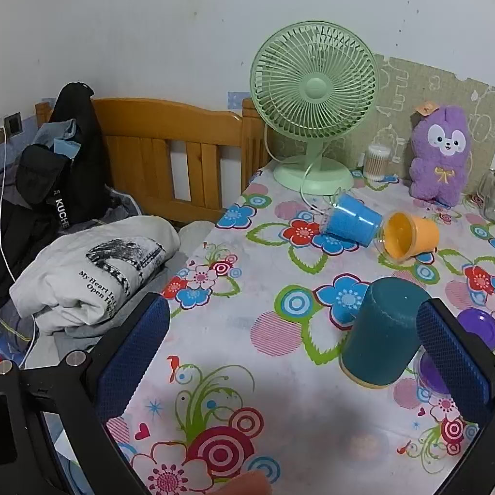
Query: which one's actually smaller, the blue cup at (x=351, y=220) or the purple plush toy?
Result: the blue cup
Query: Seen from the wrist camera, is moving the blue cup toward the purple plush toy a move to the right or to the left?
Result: right
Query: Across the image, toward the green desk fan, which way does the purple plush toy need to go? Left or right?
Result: left
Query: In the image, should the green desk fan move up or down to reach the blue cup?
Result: down
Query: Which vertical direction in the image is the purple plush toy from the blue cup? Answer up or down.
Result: up
